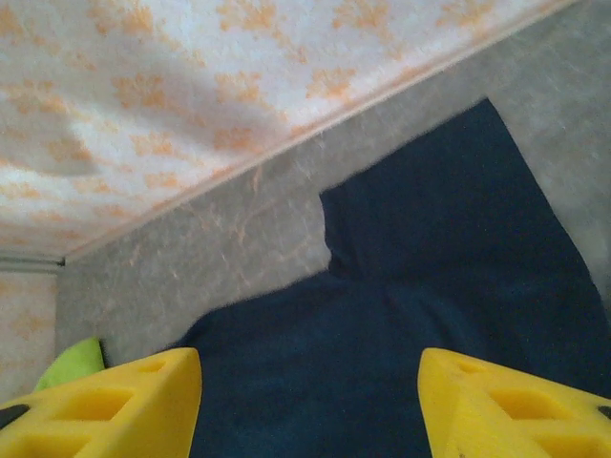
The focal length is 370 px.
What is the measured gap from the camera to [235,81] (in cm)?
35.9

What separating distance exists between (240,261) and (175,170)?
0.519 ft

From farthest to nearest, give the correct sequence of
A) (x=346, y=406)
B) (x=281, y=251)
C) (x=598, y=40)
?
(x=281, y=251) > (x=346, y=406) > (x=598, y=40)

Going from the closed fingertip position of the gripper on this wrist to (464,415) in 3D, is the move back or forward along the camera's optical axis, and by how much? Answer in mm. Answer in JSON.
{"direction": "back", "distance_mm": 25}

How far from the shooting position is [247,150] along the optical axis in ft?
1.56

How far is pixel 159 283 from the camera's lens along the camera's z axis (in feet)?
1.81

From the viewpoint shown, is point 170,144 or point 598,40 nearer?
point 598,40

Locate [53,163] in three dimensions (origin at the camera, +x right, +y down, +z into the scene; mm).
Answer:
(-309, -75, 448)

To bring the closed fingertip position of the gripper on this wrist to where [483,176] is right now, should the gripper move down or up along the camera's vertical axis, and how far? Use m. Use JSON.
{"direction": "up", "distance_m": 0.077}

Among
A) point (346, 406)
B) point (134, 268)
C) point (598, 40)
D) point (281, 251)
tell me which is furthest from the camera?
point (134, 268)

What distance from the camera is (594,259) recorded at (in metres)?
0.27

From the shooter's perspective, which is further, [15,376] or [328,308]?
[15,376]

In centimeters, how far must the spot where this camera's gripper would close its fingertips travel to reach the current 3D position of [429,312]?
25.8

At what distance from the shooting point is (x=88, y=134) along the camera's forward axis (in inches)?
15.85

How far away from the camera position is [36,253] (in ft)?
2.39

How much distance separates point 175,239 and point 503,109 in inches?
17.56

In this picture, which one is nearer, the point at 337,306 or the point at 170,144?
the point at 337,306

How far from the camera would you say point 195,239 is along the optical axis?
521mm

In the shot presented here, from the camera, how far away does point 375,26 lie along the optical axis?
1.049ft

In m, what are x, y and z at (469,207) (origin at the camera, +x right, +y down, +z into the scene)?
(0.135, -0.016, 0.315)

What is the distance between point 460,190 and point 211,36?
0.808 feet

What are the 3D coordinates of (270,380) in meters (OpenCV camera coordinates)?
(-0.042, 0.167, 0.402)

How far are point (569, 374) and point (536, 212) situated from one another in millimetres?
118

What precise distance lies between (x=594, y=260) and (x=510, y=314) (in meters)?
0.07

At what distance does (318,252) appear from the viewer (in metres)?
0.40

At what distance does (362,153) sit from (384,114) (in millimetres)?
44

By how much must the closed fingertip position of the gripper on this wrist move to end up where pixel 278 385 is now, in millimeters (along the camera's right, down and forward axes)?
(-34, 135, 305)
